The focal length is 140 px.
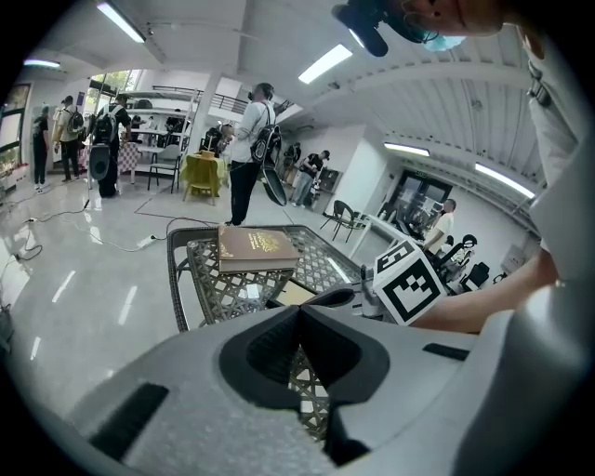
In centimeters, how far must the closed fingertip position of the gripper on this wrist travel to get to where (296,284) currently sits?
25.2

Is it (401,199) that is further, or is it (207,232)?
(401,199)

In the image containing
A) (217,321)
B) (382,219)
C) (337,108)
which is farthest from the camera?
(337,108)

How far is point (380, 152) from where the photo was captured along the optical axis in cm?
335.9

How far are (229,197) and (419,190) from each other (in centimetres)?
538.0

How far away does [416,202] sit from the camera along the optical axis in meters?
3.64

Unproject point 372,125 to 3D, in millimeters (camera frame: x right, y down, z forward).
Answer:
(1959, -2913, 2855)

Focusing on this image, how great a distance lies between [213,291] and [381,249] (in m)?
3.54

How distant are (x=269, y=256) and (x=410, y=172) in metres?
5.62

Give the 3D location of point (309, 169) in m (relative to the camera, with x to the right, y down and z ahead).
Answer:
(0.292, -1.685, 3.305)

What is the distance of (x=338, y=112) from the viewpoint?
2.82m

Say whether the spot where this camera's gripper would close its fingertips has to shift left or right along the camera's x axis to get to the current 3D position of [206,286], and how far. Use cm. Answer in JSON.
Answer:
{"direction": "left", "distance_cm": 20.2}

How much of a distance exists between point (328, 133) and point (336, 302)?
499.1cm

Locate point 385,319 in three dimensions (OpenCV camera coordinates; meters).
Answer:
(0.092, 0.086, 0.121)

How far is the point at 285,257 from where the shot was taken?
377mm

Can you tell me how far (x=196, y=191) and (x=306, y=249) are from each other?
2.47 meters

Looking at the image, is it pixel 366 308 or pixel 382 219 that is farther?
pixel 382 219

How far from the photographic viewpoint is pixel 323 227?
301.8 centimetres

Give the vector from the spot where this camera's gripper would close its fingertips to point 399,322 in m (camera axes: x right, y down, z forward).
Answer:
(0.099, 0.036, 0.005)

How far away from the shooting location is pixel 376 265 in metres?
0.17

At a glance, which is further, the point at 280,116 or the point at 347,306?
the point at 280,116

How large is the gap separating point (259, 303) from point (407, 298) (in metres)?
0.27

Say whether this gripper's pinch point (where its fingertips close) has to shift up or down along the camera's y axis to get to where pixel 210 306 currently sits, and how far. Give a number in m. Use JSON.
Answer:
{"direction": "down", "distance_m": 0.081}

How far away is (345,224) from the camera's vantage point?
3.02 m

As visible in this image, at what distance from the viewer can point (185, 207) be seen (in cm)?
165.4

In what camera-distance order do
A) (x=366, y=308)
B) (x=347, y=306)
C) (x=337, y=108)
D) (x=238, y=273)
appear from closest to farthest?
(x=366, y=308) → (x=347, y=306) → (x=238, y=273) → (x=337, y=108)

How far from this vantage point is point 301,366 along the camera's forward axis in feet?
0.66
